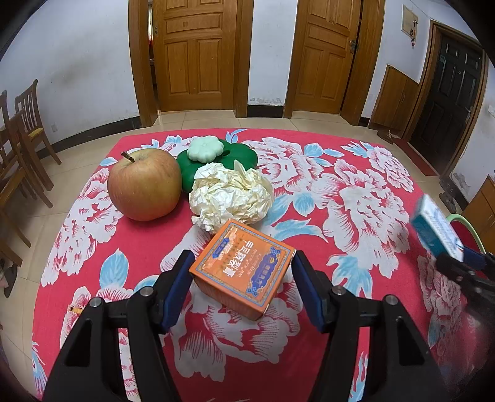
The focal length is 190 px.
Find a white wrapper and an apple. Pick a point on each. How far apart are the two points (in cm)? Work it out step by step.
White wrapper: at (222, 194), depth ≈ 13.4 cm
Apple: at (145, 182), depth ≈ 13.3 cm
Offset across the image ≈ 6.3 cm
Depth offset = 13.4 − 13.3 = 0.1 cm
Straight-line distance = √(offset across the image² + depth offset²) = √(6.3² + 0.1²) = 6.3 cm
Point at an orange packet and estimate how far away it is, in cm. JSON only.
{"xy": [241, 268], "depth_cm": 9.9}
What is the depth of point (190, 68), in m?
1.403
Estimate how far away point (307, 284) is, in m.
0.085
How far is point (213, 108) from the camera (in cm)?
172.6
